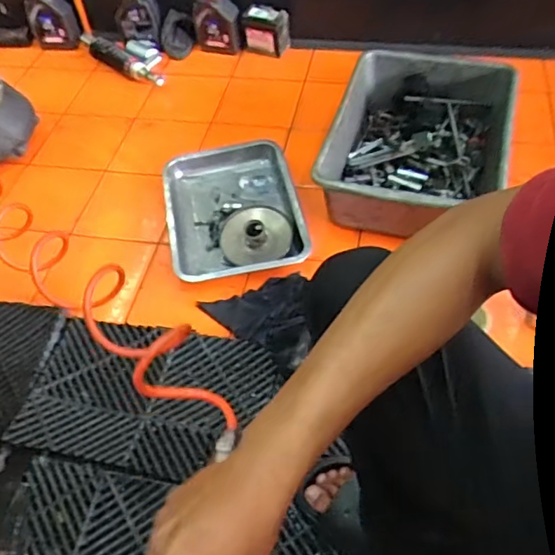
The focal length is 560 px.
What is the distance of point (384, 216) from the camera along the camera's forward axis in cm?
109.5

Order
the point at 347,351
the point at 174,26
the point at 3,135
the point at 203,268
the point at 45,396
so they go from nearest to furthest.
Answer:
the point at 347,351 → the point at 45,396 → the point at 203,268 → the point at 3,135 → the point at 174,26

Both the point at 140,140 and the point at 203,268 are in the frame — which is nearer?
the point at 203,268

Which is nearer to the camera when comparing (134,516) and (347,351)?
(347,351)

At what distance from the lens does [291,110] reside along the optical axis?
140.3cm

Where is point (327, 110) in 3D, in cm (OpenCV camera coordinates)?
(13.1, -43.5, 145.4)

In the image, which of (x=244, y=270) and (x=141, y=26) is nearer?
(x=244, y=270)

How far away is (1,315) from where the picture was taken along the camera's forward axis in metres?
1.06

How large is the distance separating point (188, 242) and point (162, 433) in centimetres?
40.2

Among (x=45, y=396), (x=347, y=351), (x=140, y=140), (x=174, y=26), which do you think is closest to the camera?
(x=347, y=351)

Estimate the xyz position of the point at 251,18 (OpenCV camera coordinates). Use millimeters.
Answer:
(-71, -700, 1509)

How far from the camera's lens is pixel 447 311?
16.25 inches

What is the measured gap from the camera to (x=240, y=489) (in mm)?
378

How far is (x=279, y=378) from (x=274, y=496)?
553 millimetres

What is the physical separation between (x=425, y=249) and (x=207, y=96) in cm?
115.7

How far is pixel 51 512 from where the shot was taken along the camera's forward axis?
0.82 m

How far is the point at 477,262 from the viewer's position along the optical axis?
0.41m

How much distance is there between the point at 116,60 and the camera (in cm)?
159.7

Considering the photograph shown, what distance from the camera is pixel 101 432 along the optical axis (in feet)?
2.94

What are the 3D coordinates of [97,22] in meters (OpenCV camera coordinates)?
(-0.550, -0.776, 1.701)

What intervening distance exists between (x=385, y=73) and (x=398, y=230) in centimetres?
41.3

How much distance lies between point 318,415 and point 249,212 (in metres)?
0.77

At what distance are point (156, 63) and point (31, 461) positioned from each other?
3.571 ft
